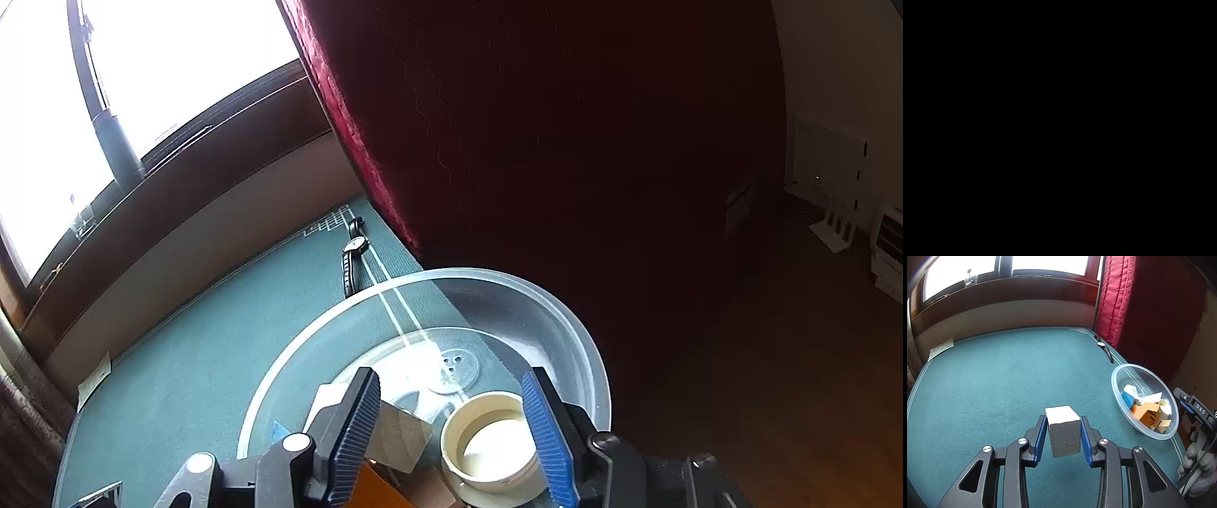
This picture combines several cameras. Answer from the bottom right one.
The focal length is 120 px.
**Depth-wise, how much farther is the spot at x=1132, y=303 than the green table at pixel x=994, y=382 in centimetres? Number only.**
5.0

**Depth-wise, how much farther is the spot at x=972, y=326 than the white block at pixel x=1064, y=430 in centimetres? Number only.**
26.5

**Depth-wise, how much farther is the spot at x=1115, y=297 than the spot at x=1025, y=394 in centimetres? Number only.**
10.4

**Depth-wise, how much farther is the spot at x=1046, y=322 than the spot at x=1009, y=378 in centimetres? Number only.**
25.1

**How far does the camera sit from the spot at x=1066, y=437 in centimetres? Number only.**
10.5

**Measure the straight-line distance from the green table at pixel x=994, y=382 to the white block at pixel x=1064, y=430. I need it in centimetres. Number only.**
20.6

